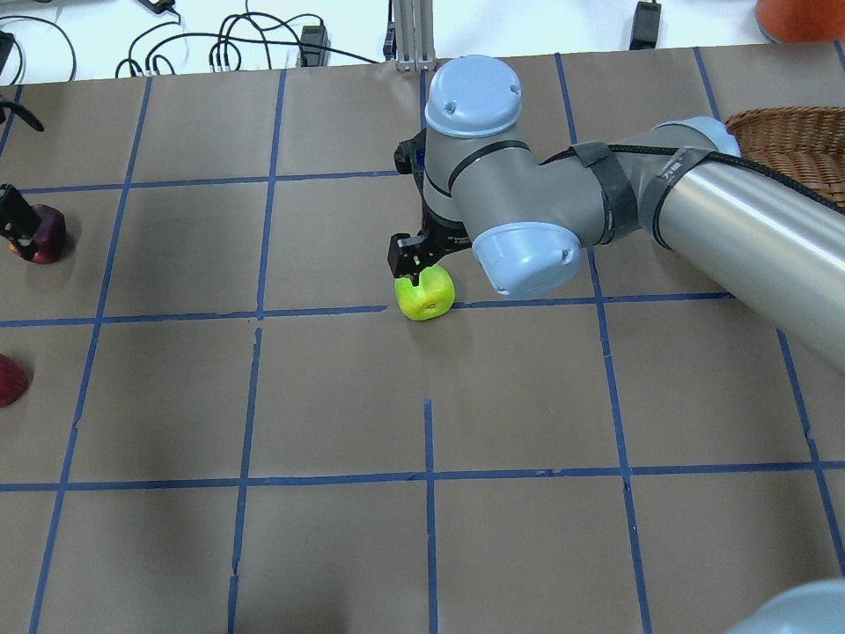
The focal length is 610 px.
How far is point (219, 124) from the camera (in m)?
1.045
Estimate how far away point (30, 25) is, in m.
1.297
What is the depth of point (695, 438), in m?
0.788
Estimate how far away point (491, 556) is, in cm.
74.2
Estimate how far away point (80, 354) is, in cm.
87.9
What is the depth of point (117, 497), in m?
0.797
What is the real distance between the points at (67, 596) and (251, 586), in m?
0.226
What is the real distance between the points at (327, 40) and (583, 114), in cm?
53.0
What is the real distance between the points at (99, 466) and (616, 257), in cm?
77.2
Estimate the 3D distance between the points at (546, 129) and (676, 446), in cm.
52.8
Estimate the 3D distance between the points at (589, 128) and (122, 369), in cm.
80.5
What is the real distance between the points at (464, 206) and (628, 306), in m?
0.456
